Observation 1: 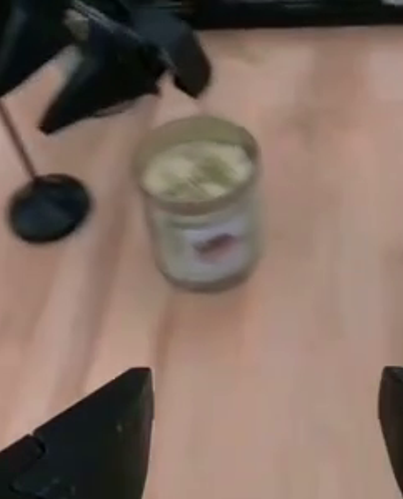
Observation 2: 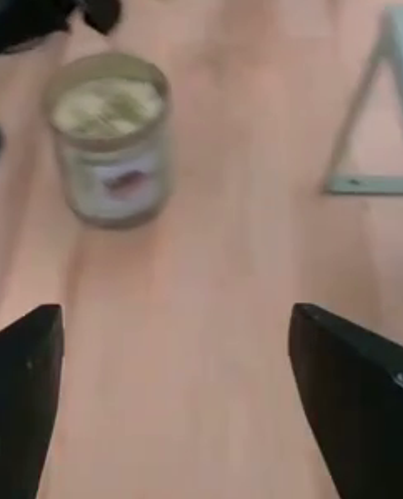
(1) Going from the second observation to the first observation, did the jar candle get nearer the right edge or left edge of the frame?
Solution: right edge
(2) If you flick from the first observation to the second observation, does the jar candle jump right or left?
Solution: left
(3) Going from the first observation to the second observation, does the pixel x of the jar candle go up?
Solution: no
